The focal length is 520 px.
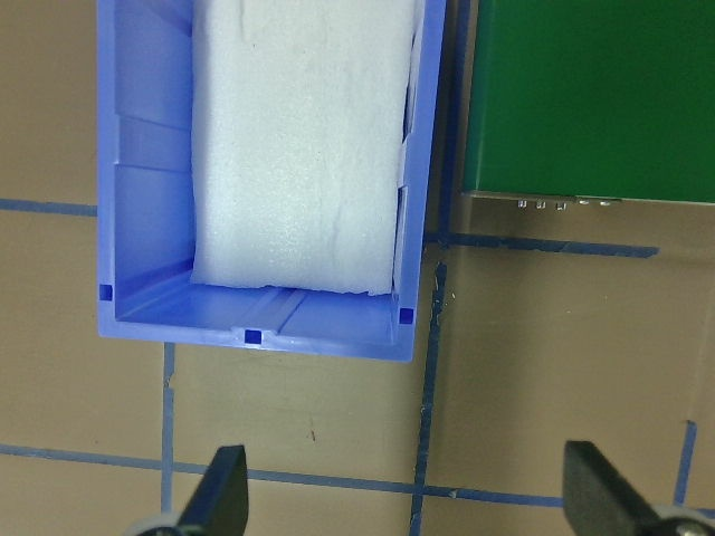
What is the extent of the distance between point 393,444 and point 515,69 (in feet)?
1.09

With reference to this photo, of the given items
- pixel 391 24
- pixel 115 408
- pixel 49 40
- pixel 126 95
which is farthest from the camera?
pixel 115 408

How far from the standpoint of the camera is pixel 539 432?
1.549 ft

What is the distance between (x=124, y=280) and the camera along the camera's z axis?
13.33 inches

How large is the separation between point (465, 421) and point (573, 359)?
11.2 centimetres

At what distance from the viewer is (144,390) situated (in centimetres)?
48.3

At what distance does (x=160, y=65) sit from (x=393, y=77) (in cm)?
17.0

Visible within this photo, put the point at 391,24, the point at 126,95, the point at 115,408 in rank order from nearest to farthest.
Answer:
the point at 126,95
the point at 391,24
the point at 115,408

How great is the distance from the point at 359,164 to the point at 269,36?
0.394 ft

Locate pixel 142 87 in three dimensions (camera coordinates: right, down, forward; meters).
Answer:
(-0.144, -0.120, 0.341)

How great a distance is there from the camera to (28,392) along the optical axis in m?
0.49

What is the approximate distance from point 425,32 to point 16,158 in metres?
0.38

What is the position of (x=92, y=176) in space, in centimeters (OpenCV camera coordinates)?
(-23.6, -8.2, 45.5)

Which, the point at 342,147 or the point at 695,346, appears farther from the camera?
the point at 695,346

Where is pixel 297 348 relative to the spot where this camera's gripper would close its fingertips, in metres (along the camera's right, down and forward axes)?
(-0.052, -0.008, 0.164)

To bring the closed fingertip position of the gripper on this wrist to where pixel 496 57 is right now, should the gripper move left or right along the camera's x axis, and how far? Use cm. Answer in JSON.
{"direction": "right", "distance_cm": 8.2}

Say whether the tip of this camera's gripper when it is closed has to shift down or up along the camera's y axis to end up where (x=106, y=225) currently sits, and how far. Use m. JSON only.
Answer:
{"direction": "up", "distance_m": 0.085}

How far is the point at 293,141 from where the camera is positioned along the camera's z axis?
41.1cm

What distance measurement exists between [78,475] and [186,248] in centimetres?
26.3

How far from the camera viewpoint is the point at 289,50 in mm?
401

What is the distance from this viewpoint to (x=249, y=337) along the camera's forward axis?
32.5cm

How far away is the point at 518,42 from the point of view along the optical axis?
0.36 m

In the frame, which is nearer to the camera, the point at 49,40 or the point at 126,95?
the point at 126,95

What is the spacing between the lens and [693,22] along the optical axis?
0.35 meters

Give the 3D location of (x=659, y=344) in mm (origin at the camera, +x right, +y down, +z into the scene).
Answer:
(263, 66, 455)

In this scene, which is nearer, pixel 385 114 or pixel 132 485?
pixel 385 114

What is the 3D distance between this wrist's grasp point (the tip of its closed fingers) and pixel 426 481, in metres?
0.36
